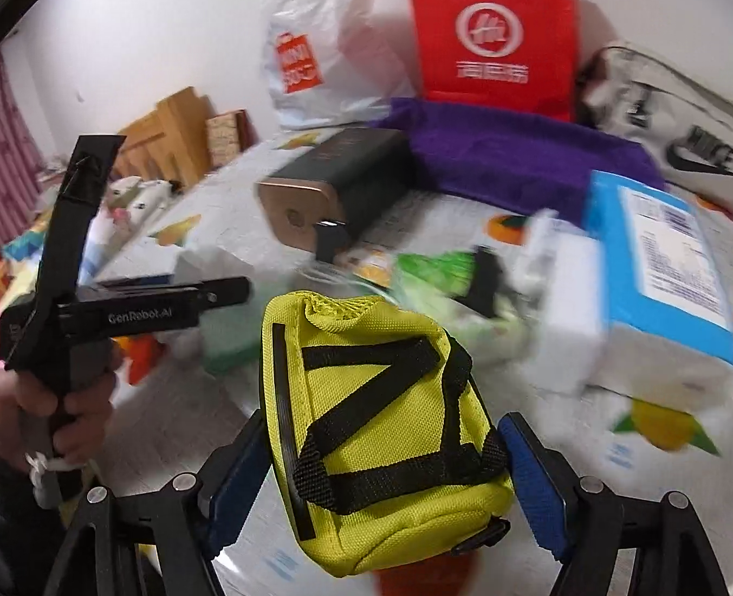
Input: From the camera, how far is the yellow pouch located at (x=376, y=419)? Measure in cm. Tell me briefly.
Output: The distance between the lens and the yellow pouch located at (x=376, y=419) is 9.7 centimetres.
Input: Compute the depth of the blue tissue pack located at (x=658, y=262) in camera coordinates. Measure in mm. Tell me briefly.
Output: The depth of the blue tissue pack located at (x=658, y=262) is 127 millimetres.
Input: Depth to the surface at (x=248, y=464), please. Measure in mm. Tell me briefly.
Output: Seen from the camera, the surface at (x=248, y=464) lies at a depth of 79 millimetres.
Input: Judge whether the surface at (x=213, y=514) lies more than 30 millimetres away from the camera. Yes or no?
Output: yes
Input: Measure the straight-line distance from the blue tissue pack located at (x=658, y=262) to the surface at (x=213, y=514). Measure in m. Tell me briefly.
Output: The blue tissue pack located at (x=658, y=262) and the surface at (x=213, y=514) are 0.215 metres apart.
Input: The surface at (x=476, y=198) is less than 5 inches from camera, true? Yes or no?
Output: no
